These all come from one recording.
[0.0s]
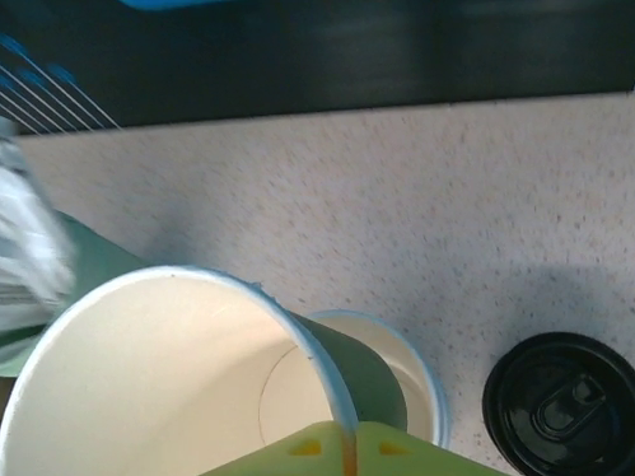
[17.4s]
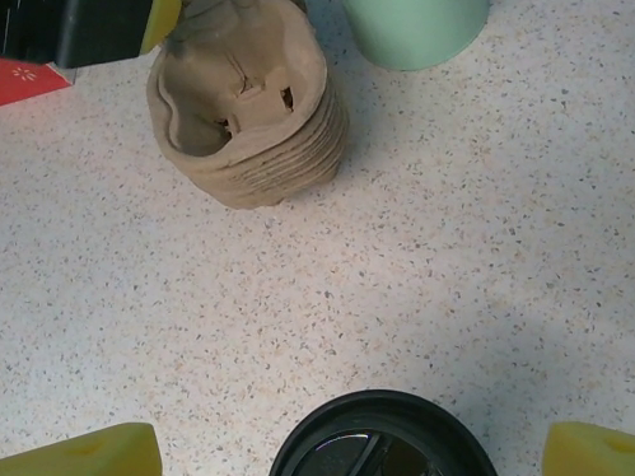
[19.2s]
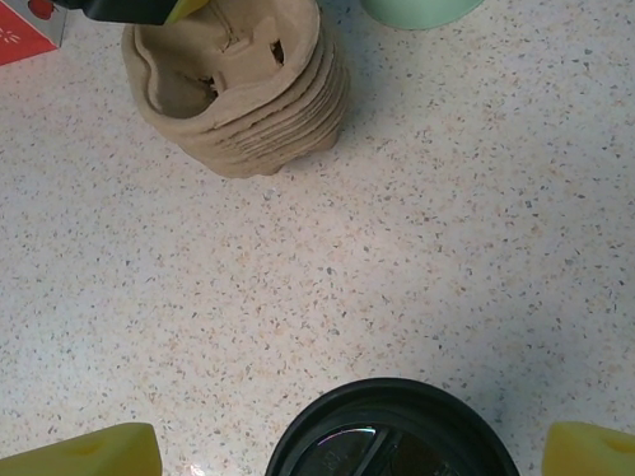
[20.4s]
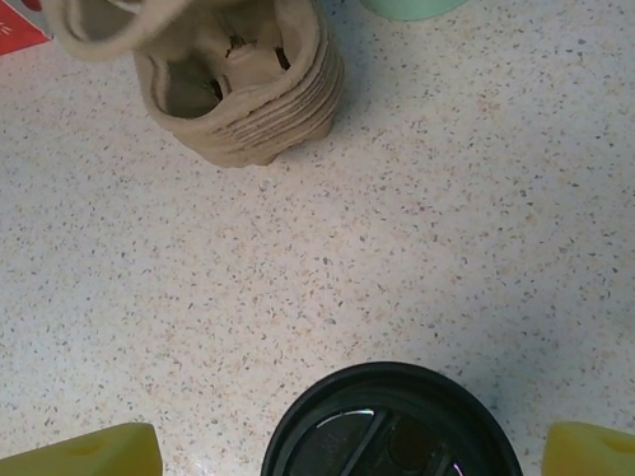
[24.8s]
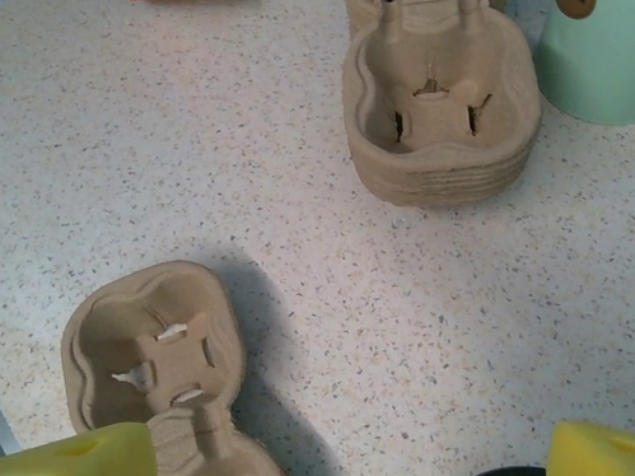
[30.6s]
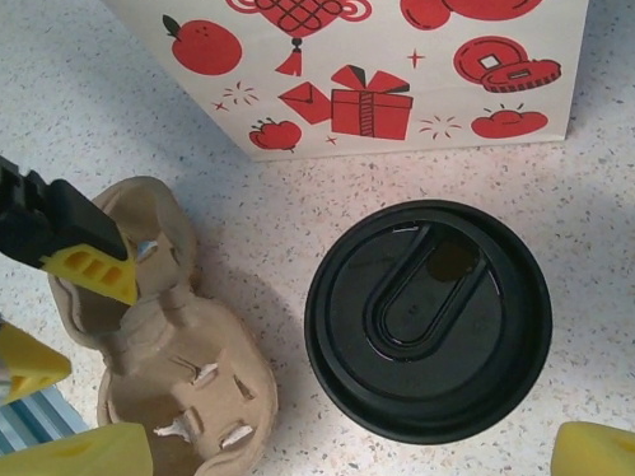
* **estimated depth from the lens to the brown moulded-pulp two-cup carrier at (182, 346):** 30.3 cm
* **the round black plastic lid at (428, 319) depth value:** 16.6 cm
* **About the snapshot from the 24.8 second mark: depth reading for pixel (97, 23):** 47.9 cm
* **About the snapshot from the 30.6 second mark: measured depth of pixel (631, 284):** 25.0 cm
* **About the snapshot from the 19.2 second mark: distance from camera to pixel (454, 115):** 31.6 cm
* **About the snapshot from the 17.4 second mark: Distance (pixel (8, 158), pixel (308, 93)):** 37.2 cm
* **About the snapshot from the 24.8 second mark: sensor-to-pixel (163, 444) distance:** 26.4 cm
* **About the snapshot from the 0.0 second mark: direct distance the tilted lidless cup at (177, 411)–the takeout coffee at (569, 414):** 24.2 cm
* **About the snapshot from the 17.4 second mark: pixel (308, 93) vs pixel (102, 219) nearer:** pixel (308, 93)
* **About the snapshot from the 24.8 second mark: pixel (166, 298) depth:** 31.4 cm
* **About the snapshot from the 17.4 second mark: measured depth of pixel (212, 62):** 32.3 cm
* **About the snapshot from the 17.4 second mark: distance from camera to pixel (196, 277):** 36.9 cm
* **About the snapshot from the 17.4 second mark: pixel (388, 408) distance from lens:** 17.7 cm
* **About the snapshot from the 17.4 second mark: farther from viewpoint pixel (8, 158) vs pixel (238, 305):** pixel (8, 158)
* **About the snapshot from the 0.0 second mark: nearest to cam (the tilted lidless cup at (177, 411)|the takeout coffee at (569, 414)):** the tilted lidless cup
